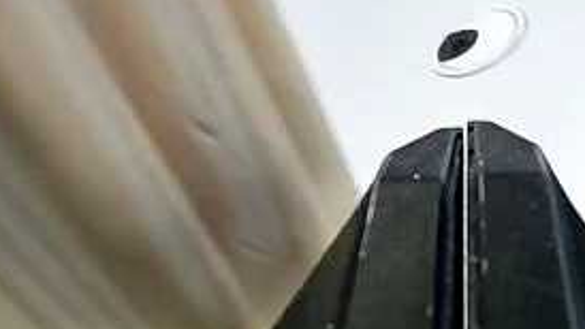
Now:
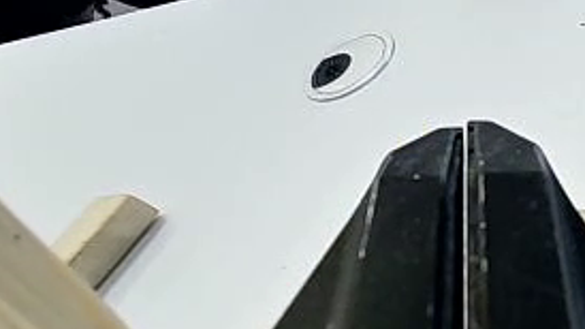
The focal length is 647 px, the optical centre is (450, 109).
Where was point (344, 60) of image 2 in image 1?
[472, 36]
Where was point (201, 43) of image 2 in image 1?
[315, 13]
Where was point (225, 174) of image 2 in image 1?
[349, 147]
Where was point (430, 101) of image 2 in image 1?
[574, 83]
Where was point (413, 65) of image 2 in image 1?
[550, 43]
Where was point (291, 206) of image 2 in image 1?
hidden
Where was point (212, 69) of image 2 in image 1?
[328, 39]
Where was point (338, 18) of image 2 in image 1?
out of view
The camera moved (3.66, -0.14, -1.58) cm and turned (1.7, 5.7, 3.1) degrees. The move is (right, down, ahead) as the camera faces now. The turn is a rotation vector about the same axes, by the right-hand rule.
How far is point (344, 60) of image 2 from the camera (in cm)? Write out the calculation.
Match in image 1: (472, 36)
Lens distortion: small
Corrected for the turn = (472, 36) rotated by (-1.7, -5.7, -3.1) degrees = (404, 56)
Shift in x = 404 - 344 = 60 px
Pixels from centre = 404 - 450 = -46 px
Depth = (focal length * move right - pixels from centre * move ahead) / shift = (647 * 3.66 - (-46) * (-1.58)) / 60 = (2368.02 - 72.68) / 60 = 2295.34 / 60 = 38.3 cm
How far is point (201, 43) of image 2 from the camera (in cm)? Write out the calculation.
Match in image 1: (315, 13)
Lens distortion: small
Corrected for the turn = (315, 13) rotated by (-1.7, -5.7, -3.1) degrees = (242, 40)
Shift in x = 242 - 201 = 41 px
Pixels from centre = 242 - 450 = -208 px
Depth = (focal length * move right - pixels from centre * move ahead) / shift = (647 * 3.66 - (-208) * (-1.58)) / 41 = (2368.02 - 328.64) / 41 = 2039.38 / 41 = 49.7 cm
